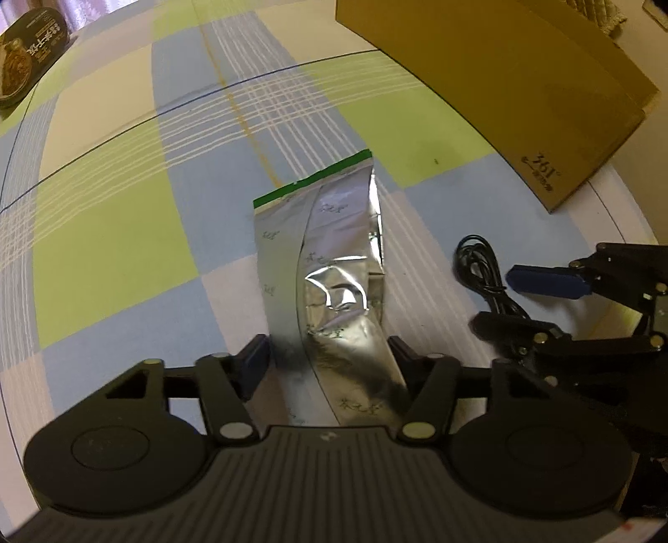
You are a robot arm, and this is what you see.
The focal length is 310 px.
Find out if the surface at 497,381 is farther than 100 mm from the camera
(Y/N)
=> N
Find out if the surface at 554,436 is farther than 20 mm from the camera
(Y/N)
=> Y
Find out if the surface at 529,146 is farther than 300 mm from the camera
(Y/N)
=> N
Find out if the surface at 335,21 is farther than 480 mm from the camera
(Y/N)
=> N
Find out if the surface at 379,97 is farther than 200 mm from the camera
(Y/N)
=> Y
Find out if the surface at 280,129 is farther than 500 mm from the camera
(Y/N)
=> N
